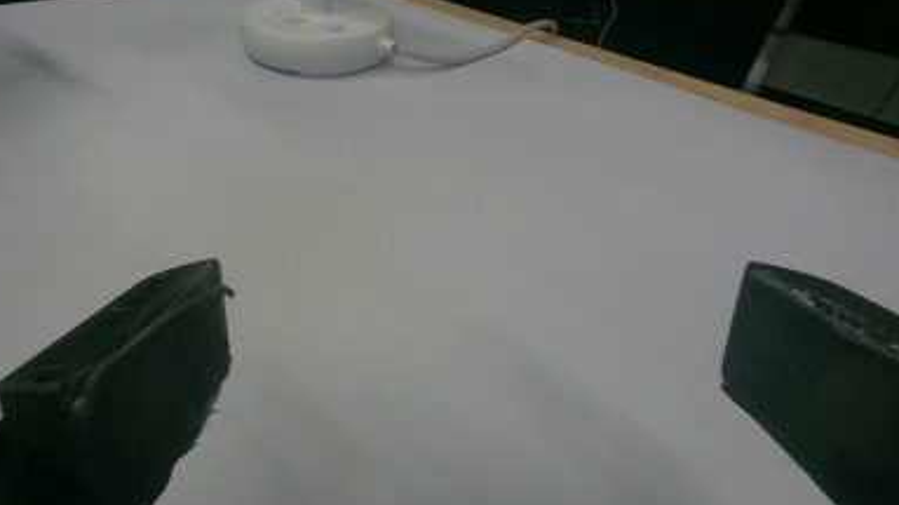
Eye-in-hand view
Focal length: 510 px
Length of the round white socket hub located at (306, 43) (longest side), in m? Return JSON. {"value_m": 0.107}
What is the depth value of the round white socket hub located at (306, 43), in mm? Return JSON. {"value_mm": 352}
